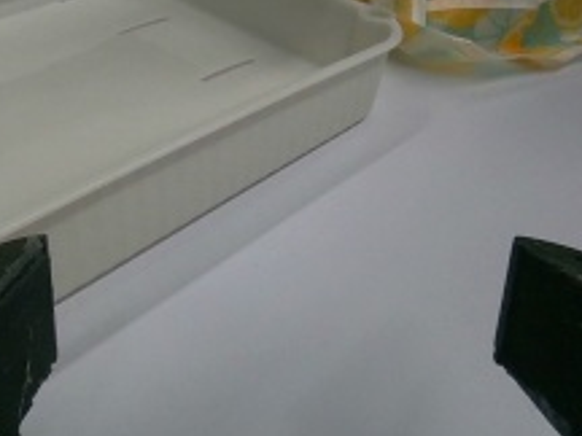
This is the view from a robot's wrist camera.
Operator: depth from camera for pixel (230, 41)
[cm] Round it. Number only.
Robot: 31
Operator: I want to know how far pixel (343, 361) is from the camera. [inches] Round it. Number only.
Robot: 7
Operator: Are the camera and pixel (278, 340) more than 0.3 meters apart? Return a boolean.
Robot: False
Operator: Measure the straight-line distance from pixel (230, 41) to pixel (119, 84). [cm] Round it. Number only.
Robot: 7
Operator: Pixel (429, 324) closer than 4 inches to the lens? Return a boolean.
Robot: False
